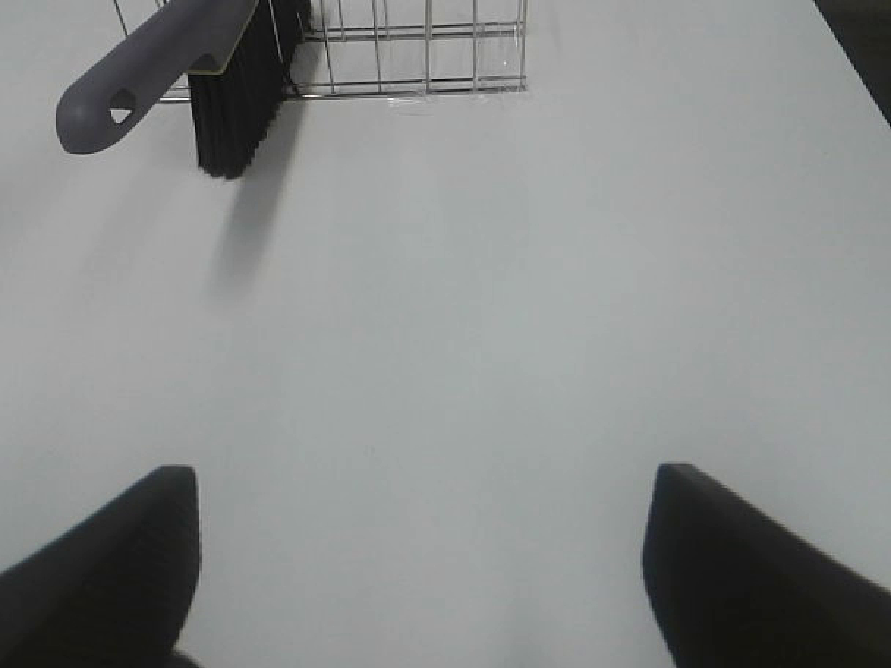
The horizontal offset in the image from the tool tip to the brush handle is 12 cm left.
Ignoring sideways offset, the brush handle is ahead of the fingertips along the gripper's axis by 35 cm.
